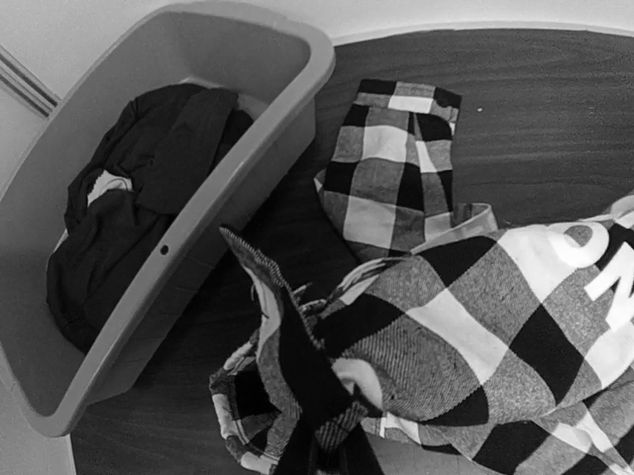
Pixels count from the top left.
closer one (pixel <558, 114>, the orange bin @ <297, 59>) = The orange bin @ <297, 59>
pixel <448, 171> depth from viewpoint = 25.7 centimeters
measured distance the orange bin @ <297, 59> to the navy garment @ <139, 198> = 17.8 centimeters
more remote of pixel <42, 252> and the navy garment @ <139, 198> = Pixel <42, 252>
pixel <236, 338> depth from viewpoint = 26.3 centimeters
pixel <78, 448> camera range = 25.5 centimeters
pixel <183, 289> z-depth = 24.1 centimeters
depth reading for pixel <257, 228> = 29.1 centimeters
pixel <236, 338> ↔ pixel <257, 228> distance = 9.8 centimeters
